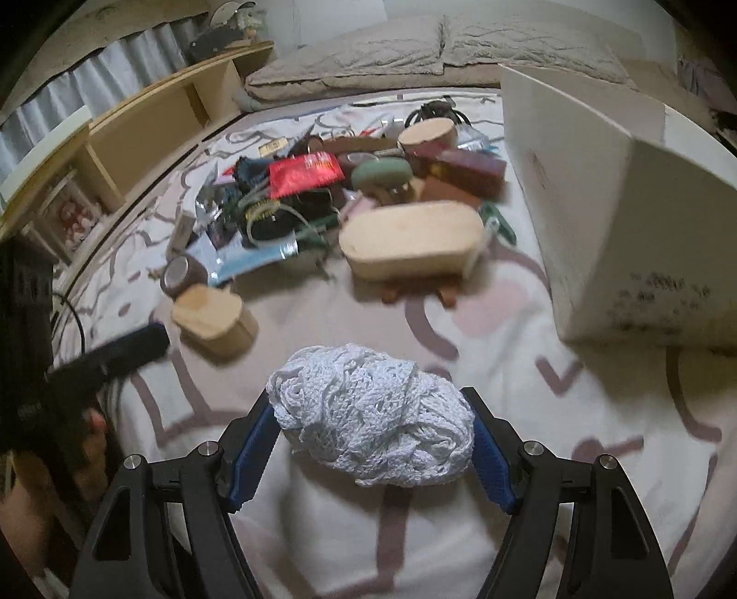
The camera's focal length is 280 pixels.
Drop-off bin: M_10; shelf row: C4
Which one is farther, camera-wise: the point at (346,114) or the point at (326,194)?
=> the point at (346,114)
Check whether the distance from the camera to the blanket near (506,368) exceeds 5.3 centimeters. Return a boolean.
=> true
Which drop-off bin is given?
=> Bin M_10
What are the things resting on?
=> They are resting on a bed covered with a pale, patterned sheet.
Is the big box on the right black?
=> No, the big box on the right is white.
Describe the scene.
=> A gripper with two dark jaws is at a bunched-up, whitish knitted cloth on a patterned bed sheet. Behind it are wooden pieces and a cluttered pile of small items, with a large open box to the right. Pillows and a wooden shelf are in the background.
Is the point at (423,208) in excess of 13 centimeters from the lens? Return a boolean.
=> true
